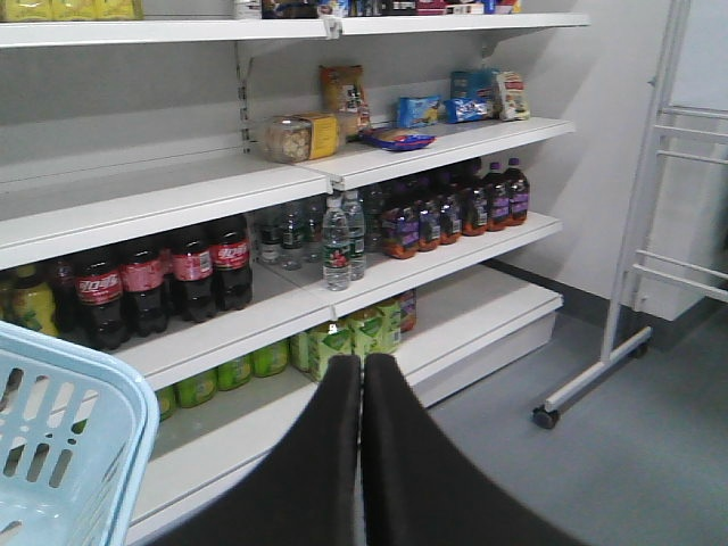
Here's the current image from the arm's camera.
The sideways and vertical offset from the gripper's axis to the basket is 22.0 cm left and 22.3 cm down.
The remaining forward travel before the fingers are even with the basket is 22.2 cm.
